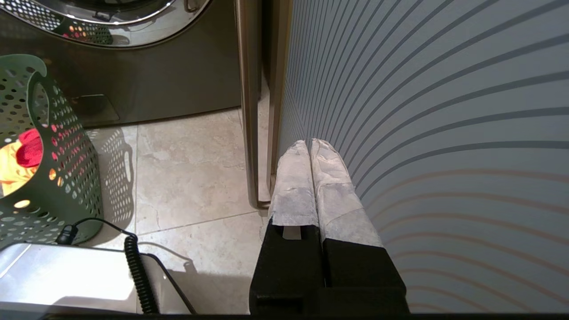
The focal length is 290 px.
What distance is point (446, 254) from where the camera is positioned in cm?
20.2

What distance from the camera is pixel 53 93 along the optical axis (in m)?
0.612

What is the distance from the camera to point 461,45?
15.2 cm

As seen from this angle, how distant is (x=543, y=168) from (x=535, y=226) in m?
0.031

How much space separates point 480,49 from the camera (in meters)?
0.143

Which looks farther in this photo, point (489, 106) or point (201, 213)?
point (201, 213)

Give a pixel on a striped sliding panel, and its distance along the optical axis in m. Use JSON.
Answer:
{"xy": [444, 111], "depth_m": 0.173}

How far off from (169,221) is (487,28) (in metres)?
0.780

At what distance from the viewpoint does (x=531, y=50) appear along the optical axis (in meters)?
0.122

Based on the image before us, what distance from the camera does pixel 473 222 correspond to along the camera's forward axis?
0.174m

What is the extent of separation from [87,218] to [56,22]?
43.4 centimetres

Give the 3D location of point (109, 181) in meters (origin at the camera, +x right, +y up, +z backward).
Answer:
(-0.502, -0.060, -0.814)

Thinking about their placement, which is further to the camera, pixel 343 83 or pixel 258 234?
pixel 258 234

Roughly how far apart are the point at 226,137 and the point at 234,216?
0.272 metres

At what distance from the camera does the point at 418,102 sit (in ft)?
0.626

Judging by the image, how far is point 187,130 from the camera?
0.926 metres

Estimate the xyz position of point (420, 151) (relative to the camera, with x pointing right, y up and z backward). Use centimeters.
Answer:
(9.4, 0.6, -20.0)

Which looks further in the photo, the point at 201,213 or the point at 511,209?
the point at 201,213
